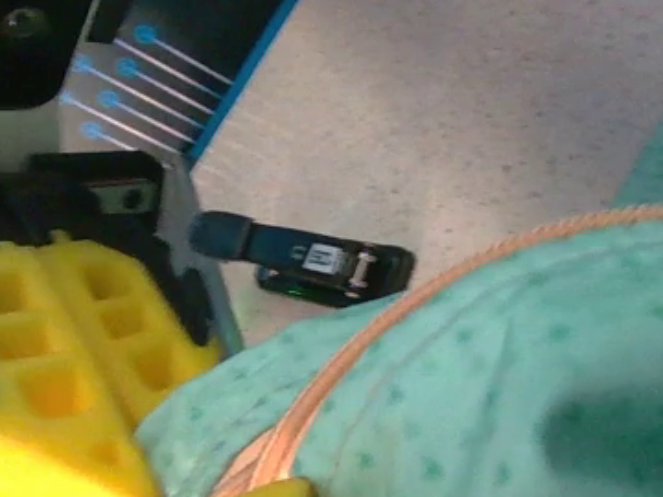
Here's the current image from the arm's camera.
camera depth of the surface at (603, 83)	29.8 cm
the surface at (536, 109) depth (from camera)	32.7 cm
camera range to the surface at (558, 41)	33.2 cm
